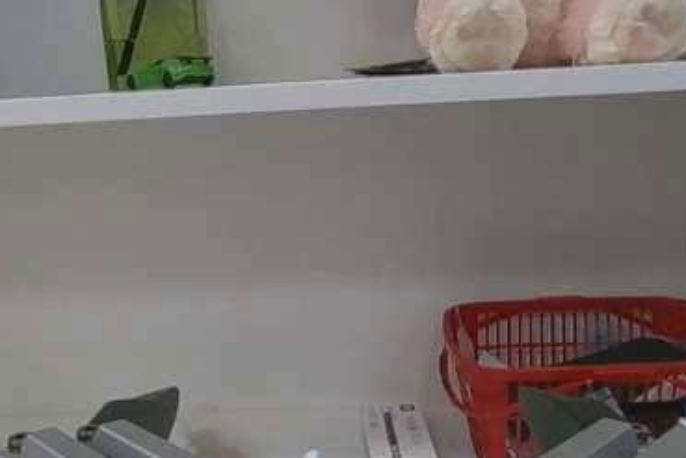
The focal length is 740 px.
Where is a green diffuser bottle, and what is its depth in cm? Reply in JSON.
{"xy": [155, 23], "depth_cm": 63.8}
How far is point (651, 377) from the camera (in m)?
0.54
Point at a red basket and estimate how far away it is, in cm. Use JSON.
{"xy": [536, 336], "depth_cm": 70.8}
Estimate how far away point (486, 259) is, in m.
0.70
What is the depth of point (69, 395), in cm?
75.9
